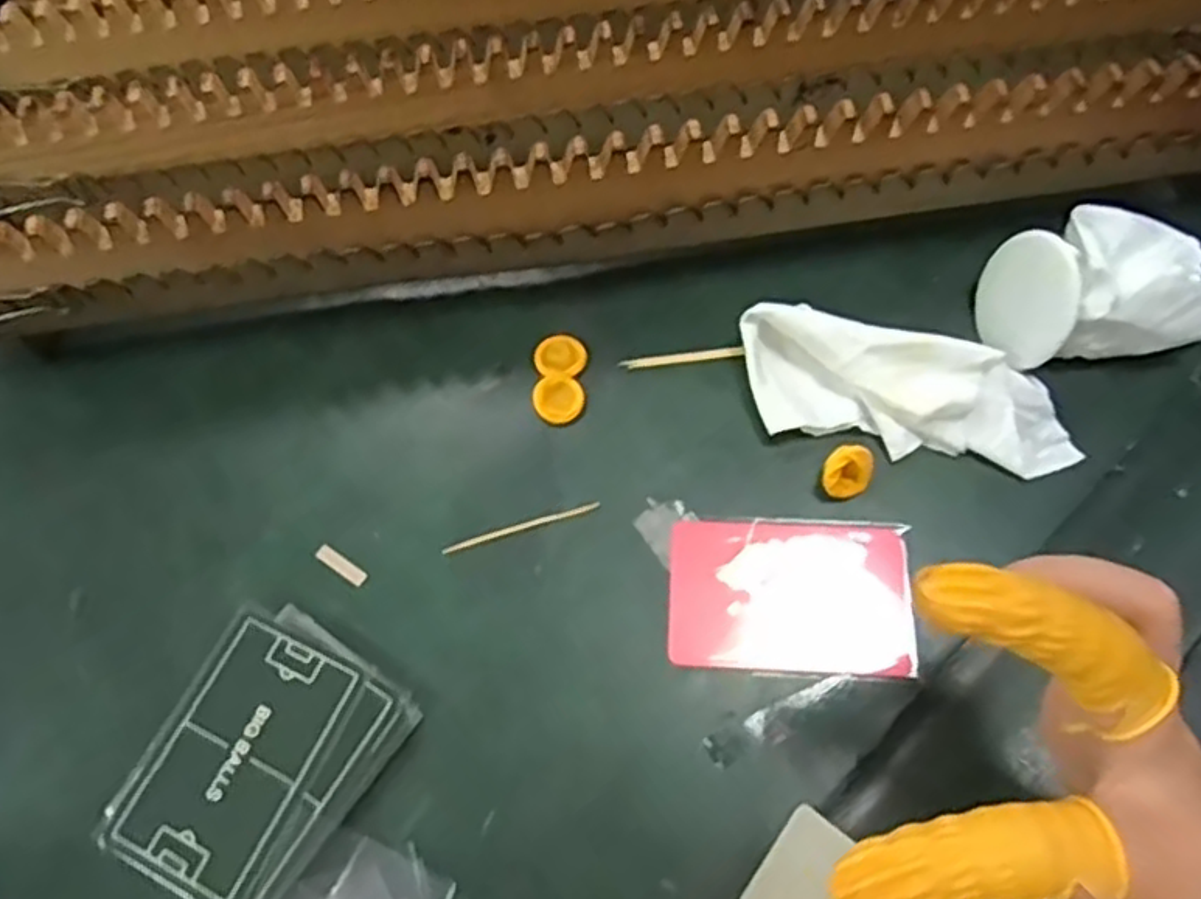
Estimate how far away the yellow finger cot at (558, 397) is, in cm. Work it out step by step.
Edges: (531, 397), (586, 397)
Real span ≈ 2.3 cm
Span in pixels = 586 - 531 = 55 px
Focal length ≈ 880 px
Depth = focal length · real span / span in pixels = 880 · 2.3 / 55 = 36.8 cm
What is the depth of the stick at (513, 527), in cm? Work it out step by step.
Edges: (441, 552), (599, 503)
Real span ≈ 6.4 cm
Span in pixels = √((599 - 441)² + (552 - 503)²) = 165 px
Depth = focal length · real span / span in pixels = 880 · 6.4 / 165 = 34.1 cm
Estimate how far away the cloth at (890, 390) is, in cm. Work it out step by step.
Edges: (744, 363), (1070, 435)
Real span ≈ 12.9 cm
Span in pixels = √((1070 - 744)² + (435 - 363)²) = 334 px
Depth = focal length · real span / span in pixels = 880 · 12.9 / 334 = 34.0 cm
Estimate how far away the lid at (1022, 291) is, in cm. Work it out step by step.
Edges: (1029, 229), (1029, 370)
Real span ≈ 5.5 cm
Span in pixels = 370 - 229 = 141 px
Depth = focal length · real span / span in pixels = 880 · 5.5 / 141 = 34.3 cm
